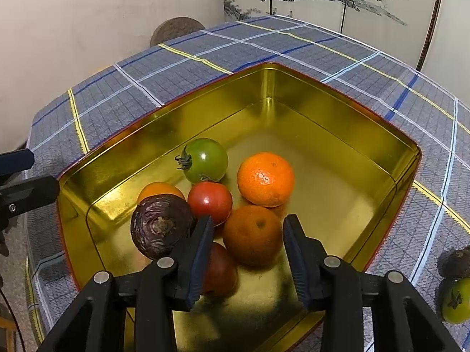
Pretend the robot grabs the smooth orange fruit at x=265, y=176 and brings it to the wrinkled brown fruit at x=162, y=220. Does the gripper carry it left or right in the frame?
Left
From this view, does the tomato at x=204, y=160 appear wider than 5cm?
No
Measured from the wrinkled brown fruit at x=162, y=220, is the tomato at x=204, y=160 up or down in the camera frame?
Up
